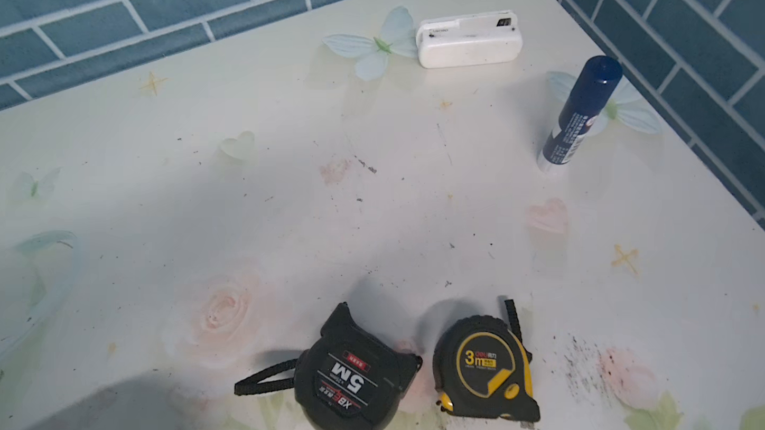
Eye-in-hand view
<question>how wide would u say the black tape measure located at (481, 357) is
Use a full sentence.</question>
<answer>The real width of the black tape measure located at (481, 357) is roughly 0.063 m.</answer>
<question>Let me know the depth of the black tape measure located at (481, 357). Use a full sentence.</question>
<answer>The black tape measure located at (481, 357) is at a depth of 0.234 m.</answer>
